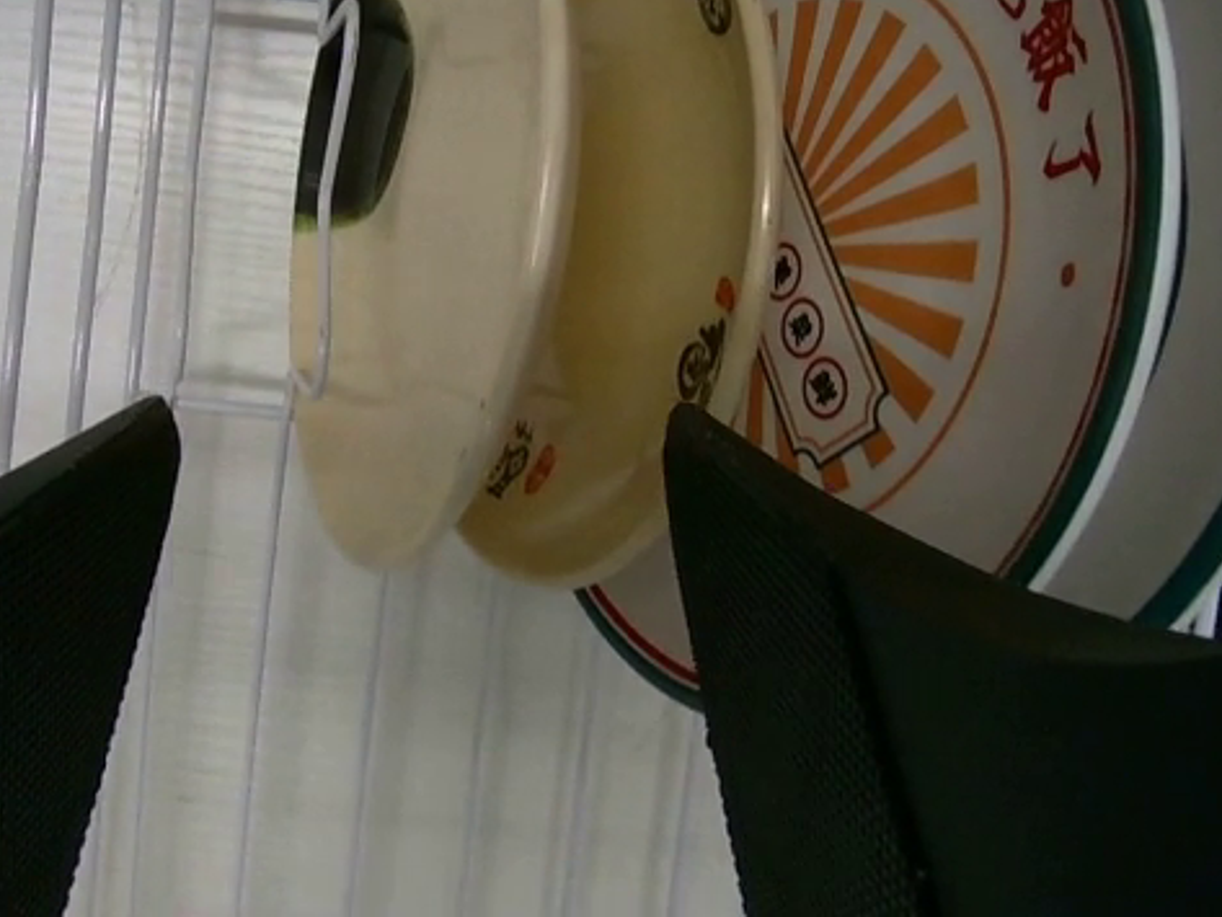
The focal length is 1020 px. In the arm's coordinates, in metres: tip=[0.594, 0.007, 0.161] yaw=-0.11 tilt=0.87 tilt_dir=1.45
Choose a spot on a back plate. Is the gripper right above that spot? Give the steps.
Back plate: at (1212, 65)
Where the gripper would land: (435, 359)
Gap right in the image ~ 0.101 m
Gap up in the image ~ 0.049 m
Image right, in the arm's axes = (cos(yaw), sin(yaw)) = (cos(-0.11), sin(-0.11)) = (0.994, -0.110)
Image up, in the arm's axes = (-sin(yaw), cos(yaw)) = (0.110, 0.994)
Move = gap right * image right + gap up * image up = 0.101 * (0.994, -0.110) + 0.049 * (0.110, 0.994) = (0.106, 0.038) m
Target = tip + move = (0.594, 0.007) + (0.106, 0.038) = (0.700, 0.045) m
Length of the move = sqrt(0.106**2 + 0.038**2) = 0.113 m
Lined up (within 0.02 m)? 0.113 >= 0.02, so no
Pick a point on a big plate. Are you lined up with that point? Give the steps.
Big plate: at (928, 143)
Where the gripper would land: (435, 359)
Gap right in the image ~ 0.084 m
Gap up in the image ~ 0.044 m
Image right, in the arm's axes = (cos(yaw), sin(yaw)) = (cos(-0.11), sin(-0.11)) = (0.994, -0.110)
Image up, in the arm's axes = (-sin(yaw), cos(yaw)) = (0.110, 0.994)
Move = gap right * image right + gap up * image up = 0.084 * (0.994, -0.110) + 0.044 * (0.110, 0.994) = (0.088, 0.034) m
Target = tip + move = (0.594, 0.007) + (0.088, 0.034) = (0.682, 0.041) m
Length of the move = sqrt(0.088**2 + 0.034**2) = 0.094 m
Lined up (within 0.02 m)? 0.094 >= 0.02, so no
